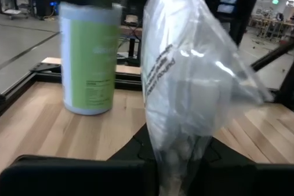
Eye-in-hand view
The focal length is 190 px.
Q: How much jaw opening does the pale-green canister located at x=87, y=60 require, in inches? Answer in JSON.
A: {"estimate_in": 4.0}
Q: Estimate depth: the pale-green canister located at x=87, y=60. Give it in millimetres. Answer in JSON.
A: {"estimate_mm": 339}
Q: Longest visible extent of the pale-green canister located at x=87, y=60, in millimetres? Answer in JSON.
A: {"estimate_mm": 207}
